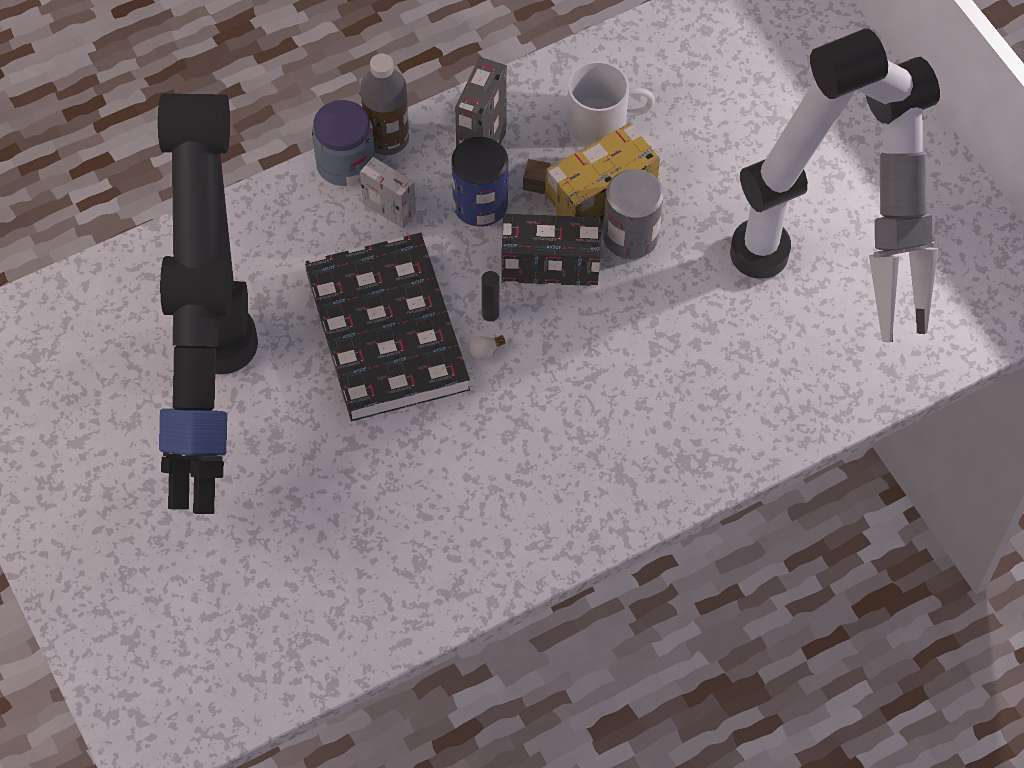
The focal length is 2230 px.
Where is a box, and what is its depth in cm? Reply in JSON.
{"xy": [594, 172], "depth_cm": 293.0}
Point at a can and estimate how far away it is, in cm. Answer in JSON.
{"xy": [632, 213], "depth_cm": 286.1}
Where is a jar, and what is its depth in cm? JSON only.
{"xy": [342, 142], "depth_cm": 292.4}
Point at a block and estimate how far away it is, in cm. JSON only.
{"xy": [535, 176], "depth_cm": 298.1}
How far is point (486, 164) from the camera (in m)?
2.89
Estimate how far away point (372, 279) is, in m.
2.90
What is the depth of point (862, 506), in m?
3.77
